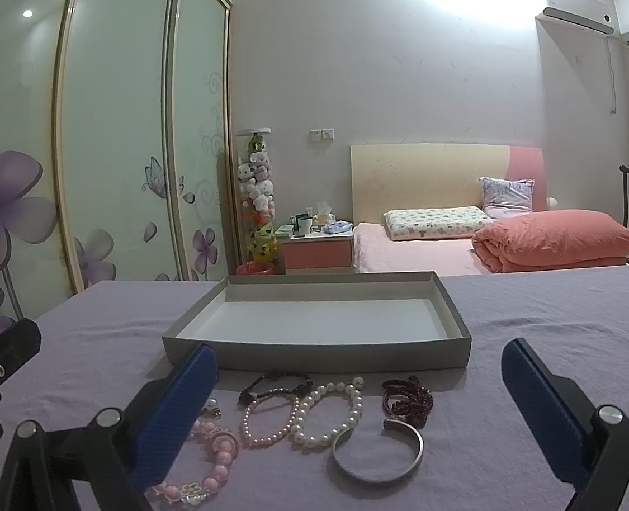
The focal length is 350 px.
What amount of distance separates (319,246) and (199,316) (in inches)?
67.63

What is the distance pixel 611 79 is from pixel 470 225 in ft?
6.964

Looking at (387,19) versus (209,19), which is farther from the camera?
(387,19)

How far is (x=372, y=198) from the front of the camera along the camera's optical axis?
2298 millimetres

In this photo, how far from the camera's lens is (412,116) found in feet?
7.185

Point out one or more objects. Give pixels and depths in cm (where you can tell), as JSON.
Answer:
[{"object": "white pearl bracelet", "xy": [329, 416]}, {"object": "empty grey tray", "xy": [318, 357], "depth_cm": 31.8}, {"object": "dark red bead bracelet", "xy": [407, 399]}, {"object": "black cord bracelet", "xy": [273, 385]}, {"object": "wide silver cuff", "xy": [378, 452], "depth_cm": 21.7}, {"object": "pink pearl bracelet", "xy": [265, 421]}]

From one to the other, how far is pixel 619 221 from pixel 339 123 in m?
2.575

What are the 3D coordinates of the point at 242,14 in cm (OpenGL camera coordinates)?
(-61.5, 182.0, -211.8)

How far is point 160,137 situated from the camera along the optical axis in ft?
4.923

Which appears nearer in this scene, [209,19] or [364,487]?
[364,487]

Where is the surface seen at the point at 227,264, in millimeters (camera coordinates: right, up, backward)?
(-609, -65, -2362)

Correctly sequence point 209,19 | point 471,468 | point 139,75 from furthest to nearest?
1. point 209,19
2. point 139,75
3. point 471,468

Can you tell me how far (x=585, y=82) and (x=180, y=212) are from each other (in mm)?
3128

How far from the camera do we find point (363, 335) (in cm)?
39.1

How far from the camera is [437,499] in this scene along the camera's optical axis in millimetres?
167

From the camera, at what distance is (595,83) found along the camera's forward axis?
73.73 inches

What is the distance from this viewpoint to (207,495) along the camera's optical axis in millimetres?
184

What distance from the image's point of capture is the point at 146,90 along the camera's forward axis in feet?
4.368
